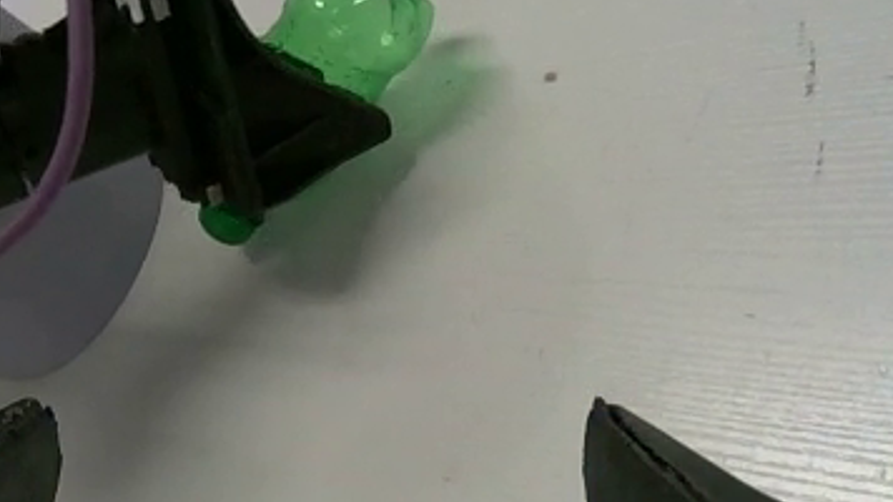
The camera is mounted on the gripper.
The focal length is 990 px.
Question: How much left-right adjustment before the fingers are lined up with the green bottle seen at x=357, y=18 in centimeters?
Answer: right 0.2

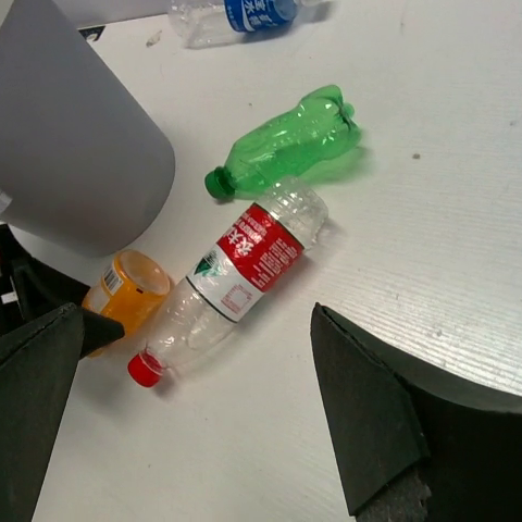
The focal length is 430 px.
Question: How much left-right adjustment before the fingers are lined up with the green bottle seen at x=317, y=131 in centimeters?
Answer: right 9.4

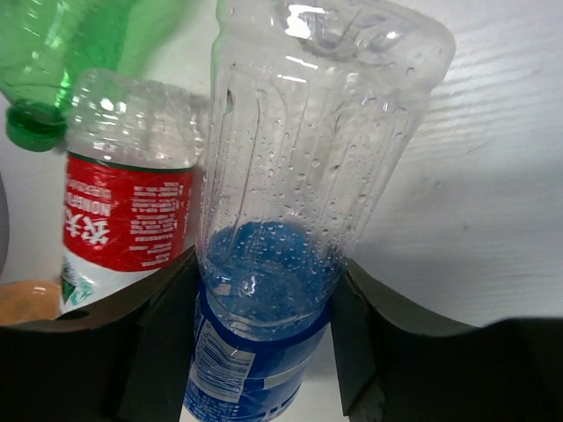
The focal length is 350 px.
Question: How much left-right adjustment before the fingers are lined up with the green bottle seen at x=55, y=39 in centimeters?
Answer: left 11.4

